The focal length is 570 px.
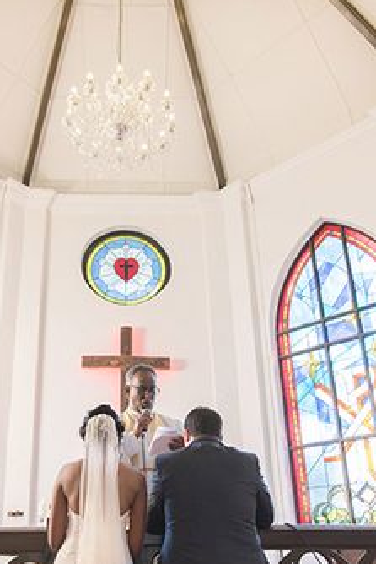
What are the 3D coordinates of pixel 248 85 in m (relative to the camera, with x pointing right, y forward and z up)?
(0.91, 9.67, 3.05)

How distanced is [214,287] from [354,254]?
2.10 m

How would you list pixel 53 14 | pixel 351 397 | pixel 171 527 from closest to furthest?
pixel 171 527 → pixel 351 397 → pixel 53 14

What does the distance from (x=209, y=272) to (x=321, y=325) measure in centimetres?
194

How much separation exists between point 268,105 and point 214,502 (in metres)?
8.28

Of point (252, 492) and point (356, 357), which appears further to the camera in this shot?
point (356, 357)

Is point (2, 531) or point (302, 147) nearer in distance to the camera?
point (2, 531)

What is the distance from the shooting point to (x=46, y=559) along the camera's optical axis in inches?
103

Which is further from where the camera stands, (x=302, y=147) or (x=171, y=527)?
(x=302, y=147)

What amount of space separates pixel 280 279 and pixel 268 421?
221 cm

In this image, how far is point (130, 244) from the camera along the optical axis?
9.70 meters

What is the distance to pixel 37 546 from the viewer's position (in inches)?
104

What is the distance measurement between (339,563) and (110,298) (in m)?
6.65

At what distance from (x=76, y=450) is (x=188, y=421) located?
5.67 metres

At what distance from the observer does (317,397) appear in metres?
8.05

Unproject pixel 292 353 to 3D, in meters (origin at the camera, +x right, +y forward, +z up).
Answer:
(1.52, 8.55, -1.09)

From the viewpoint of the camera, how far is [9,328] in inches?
332

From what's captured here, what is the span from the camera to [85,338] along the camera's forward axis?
8.61m

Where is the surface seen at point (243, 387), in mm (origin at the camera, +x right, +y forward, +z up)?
(798, 8356, -1569)

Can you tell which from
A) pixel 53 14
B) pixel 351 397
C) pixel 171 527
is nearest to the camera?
pixel 171 527

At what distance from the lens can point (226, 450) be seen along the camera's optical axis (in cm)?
248

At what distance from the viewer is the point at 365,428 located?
24.1 feet

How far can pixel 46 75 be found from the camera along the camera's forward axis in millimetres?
9524
